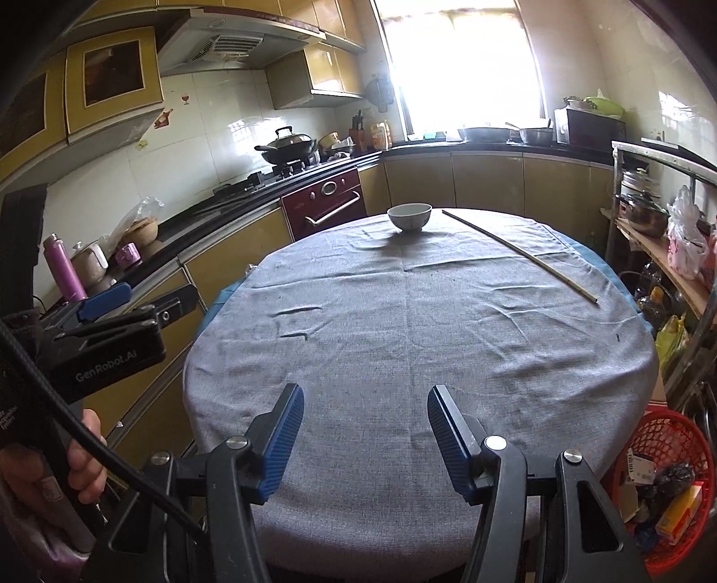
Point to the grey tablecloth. <403, 341>
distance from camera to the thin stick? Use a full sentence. The picture puts the thin stick at a depth of 43.1 cm.
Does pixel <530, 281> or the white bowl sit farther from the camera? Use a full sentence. Of pixel <530, 281> and the white bowl, the camera is farther from the white bowl.
